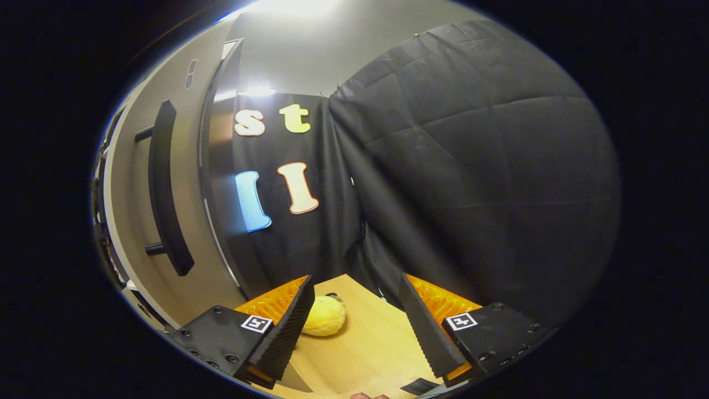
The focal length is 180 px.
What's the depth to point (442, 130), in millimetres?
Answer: approximately 529 mm
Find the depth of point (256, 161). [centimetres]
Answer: approximately 76.5 cm
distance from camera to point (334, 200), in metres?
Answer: approximately 0.976 m
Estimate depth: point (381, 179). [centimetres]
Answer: approximately 84.4 cm
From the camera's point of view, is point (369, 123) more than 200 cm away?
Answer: nope
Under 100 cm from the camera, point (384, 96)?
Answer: yep
